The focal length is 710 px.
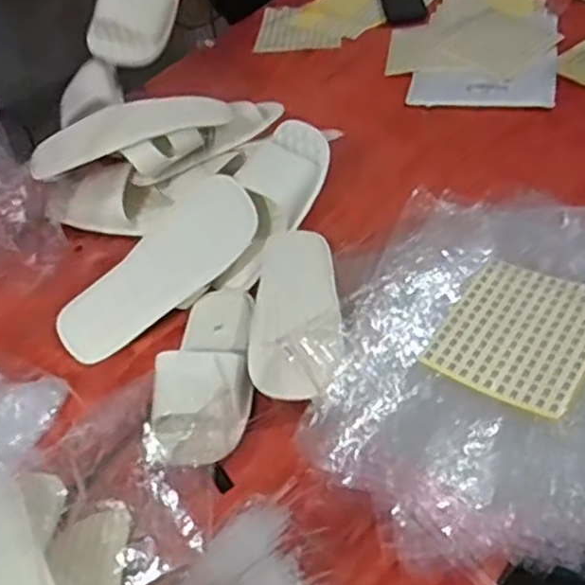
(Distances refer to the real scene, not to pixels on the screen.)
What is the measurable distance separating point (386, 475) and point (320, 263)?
0.927 ft

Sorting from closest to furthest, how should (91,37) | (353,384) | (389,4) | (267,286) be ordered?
(353,384) → (267,286) → (91,37) → (389,4)

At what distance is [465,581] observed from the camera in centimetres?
60.3

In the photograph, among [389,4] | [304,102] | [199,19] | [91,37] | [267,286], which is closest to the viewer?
[267,286]

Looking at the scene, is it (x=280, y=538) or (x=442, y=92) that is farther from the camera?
(x=442, y=92)

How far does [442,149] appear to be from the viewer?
1.076 metres

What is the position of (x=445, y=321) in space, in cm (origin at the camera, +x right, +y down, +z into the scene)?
(17.3, 3.3, 79.2)

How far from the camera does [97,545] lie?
2.026 feet

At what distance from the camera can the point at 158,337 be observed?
85.5cm

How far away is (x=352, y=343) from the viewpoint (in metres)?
0.767

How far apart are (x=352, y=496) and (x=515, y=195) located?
462mm

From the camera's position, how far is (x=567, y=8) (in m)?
1.291

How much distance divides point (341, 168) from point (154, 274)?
13.49 inches

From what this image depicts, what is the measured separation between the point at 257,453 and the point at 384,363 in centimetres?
16.3

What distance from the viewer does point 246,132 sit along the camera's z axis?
1.010m

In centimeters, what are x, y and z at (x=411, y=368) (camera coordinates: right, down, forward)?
(12.7, 8.1, 75.1)

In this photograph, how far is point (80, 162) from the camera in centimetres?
96.0

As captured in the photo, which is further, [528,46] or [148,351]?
[528,46]

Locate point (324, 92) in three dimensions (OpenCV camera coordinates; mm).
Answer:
(54, -341, 1204)

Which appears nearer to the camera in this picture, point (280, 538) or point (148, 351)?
point (280, 538)

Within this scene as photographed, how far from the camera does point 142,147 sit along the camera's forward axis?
938 millimetres

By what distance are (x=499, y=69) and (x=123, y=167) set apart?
65.2 cm

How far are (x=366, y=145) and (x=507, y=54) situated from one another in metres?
0.376
